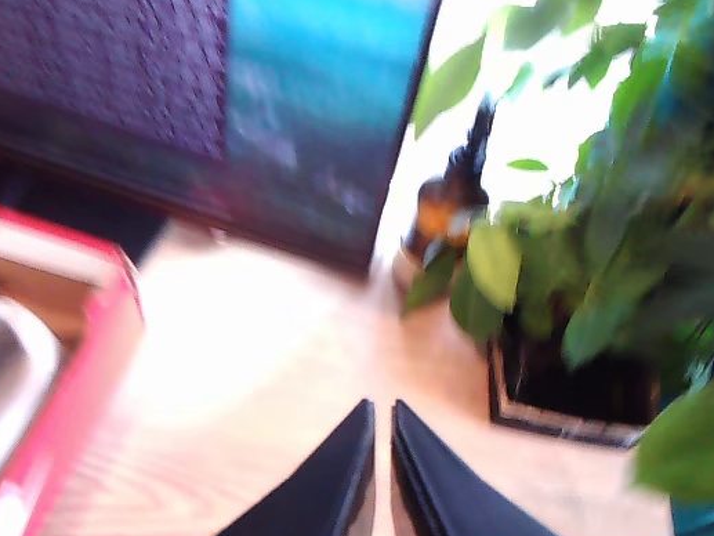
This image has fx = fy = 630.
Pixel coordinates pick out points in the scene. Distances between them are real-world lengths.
Operator: Measure the straight-line distance from point (546, 455) to point (706, 261). Round it.
Robot: 22 cm
Operator: camera to the plant seen at (640, 228) distance pls
Round it.
Robot: 32 cm
Operator: Depth reading at point (131, 134)? Round it.
Robot: 38 cm
